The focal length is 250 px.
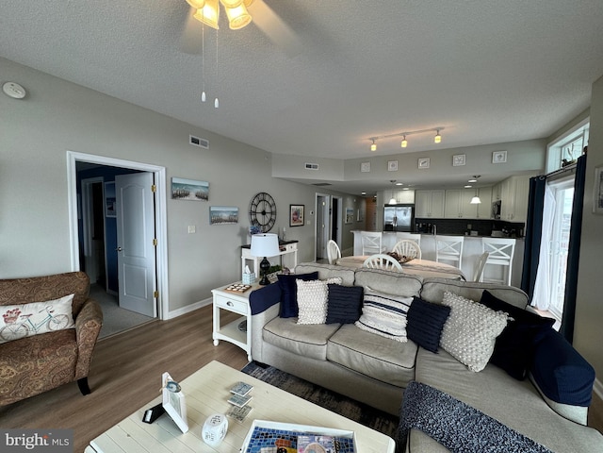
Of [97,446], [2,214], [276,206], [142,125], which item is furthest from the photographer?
[276,206]

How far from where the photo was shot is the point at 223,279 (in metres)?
4.18

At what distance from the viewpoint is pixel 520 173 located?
14.0 feet

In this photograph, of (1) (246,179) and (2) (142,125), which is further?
(1) (246,179)

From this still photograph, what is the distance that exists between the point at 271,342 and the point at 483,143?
4.67m

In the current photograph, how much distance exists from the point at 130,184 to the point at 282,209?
2917 millimetres

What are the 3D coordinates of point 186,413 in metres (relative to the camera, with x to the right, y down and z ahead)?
(-0.58, 0.94, 1.26)

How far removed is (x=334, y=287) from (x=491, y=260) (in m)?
3.59

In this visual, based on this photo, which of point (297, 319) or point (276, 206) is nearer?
point (297, 319)

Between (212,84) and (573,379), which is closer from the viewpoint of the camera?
(573,379)

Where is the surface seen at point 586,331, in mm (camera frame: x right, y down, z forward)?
(2549, 939, 2236)

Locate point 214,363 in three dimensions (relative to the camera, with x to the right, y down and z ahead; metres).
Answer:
(-0.61, 0.95, 1.74)

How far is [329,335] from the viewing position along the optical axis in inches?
81.3

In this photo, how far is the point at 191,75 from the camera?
2277mm

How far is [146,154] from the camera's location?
3.06m

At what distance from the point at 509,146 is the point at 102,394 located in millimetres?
6099

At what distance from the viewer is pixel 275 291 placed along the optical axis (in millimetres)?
2422

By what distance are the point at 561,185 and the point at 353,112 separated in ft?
9.95

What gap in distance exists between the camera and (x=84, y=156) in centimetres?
254

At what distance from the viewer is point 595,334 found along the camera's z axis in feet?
6.90

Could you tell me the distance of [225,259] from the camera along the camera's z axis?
165 inches

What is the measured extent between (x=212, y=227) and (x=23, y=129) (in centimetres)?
222

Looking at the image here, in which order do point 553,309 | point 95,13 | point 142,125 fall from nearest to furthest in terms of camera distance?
point 95,13, point 142,125, point 553,309
